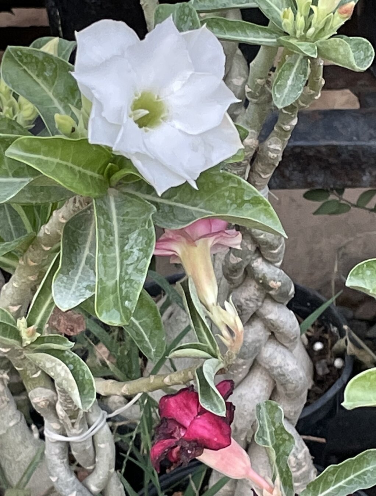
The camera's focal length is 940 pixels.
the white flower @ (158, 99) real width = 8.1 cm.
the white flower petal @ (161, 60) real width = 2.8 cm.
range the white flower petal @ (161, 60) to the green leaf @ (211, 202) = 7.3 cm.
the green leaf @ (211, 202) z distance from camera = 44.4 cm.
